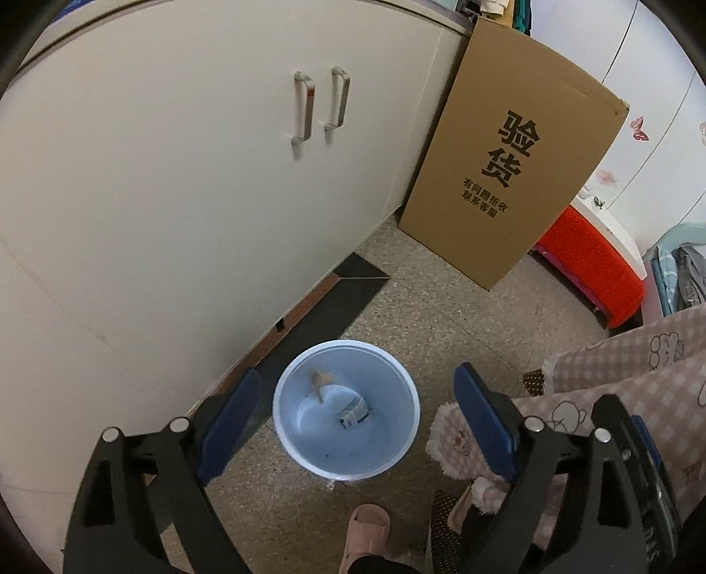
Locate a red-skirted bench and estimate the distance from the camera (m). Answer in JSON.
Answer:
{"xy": [587, 265], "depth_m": 0.882}

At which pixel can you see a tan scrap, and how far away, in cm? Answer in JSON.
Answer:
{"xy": [321, 383], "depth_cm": 61.3}

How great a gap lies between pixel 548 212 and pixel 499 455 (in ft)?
2.610

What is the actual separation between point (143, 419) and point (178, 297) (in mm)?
288

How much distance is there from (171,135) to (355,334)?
0.672 meters

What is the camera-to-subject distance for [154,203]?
19.8 centimetres

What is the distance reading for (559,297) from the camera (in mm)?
1000

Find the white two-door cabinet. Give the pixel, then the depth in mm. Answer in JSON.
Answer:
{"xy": [185, 190], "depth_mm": 224}

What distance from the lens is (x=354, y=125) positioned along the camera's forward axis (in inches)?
15.57

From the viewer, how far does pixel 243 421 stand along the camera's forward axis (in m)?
0.088

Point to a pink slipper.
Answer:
[366, 530]

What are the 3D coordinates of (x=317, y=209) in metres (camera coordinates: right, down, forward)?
(-0.071, -0.162, 0.490)

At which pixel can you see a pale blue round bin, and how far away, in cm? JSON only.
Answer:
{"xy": [410, 419], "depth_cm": 43.2}

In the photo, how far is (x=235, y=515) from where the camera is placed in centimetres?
45.7

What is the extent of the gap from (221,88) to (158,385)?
0.447 meters

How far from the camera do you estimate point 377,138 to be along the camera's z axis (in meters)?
0.494

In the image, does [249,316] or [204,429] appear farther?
[249,316]

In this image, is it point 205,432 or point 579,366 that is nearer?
point 205,432

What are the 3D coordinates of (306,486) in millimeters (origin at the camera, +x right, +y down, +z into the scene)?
(-120, 465, 537)

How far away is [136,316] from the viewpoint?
251 mm

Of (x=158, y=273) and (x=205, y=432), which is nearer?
(x=205, y=432)

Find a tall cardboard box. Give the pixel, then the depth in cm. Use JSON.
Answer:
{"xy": [512, 154], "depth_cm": 56.7}

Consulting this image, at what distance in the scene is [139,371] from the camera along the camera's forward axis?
29.9 centimetres
